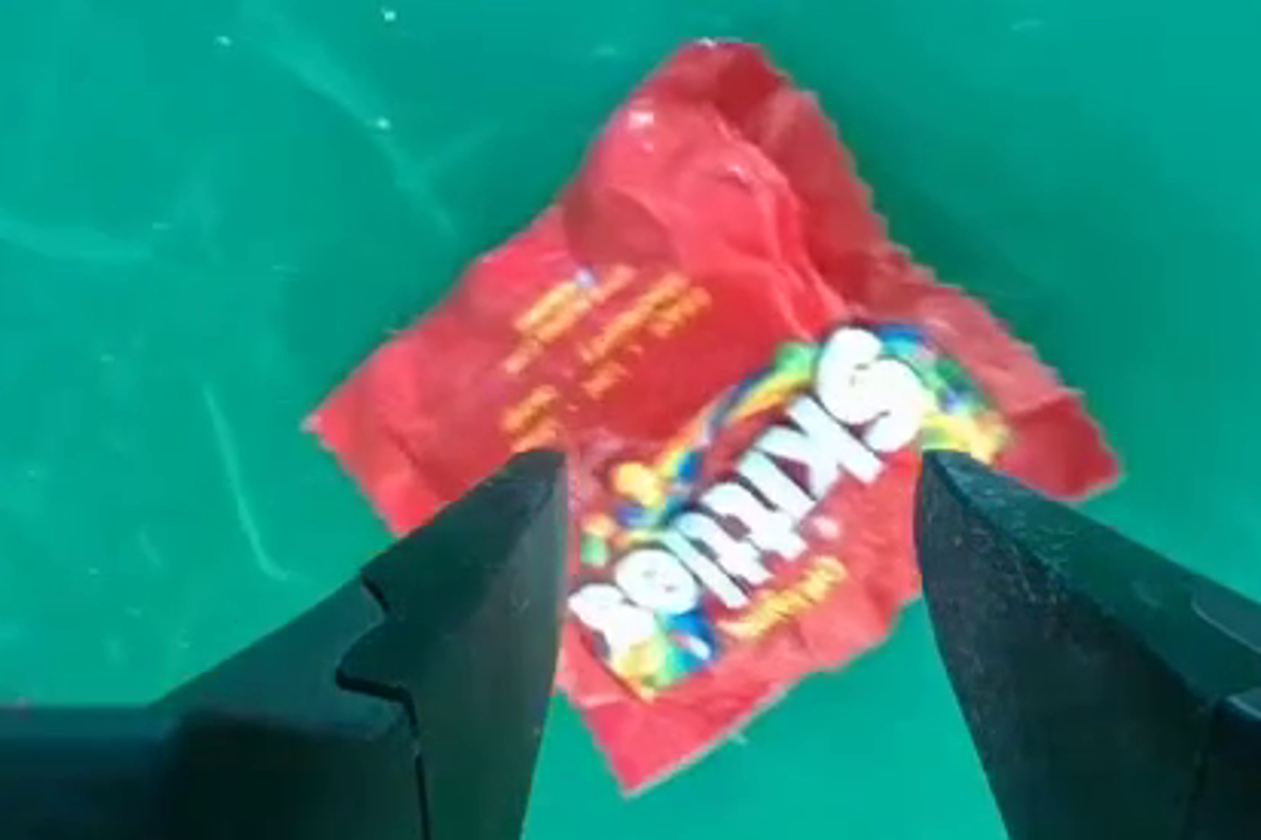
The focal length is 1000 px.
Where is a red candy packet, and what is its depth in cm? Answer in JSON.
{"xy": [700, 331], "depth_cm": 12.5}
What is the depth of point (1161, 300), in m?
0.122
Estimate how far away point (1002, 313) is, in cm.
12.6
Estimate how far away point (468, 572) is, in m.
0.076
